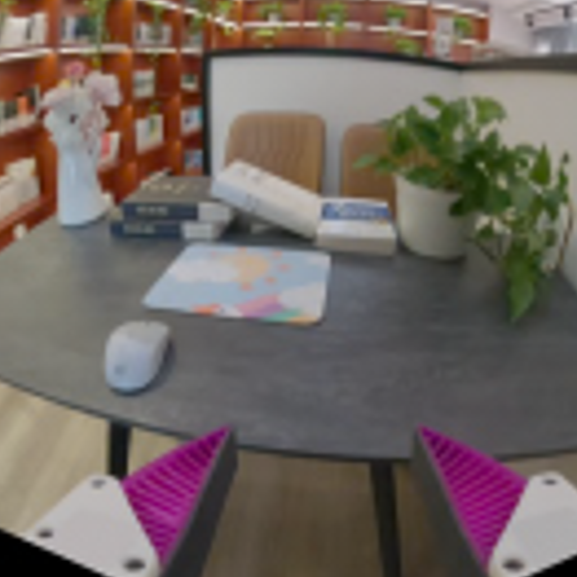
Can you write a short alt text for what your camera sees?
A dark grey table with a mouse, a colourful mousepad, books, a vase of flowers and a leafy potted plant, in front of wooden bookshelves.
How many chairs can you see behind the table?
There are two chairs behind the table.
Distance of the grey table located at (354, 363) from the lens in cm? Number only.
42.5
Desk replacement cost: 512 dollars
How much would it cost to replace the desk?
Replacing the desk would cost 512 dollars.
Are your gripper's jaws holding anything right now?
No, there is nothing between the jaws.
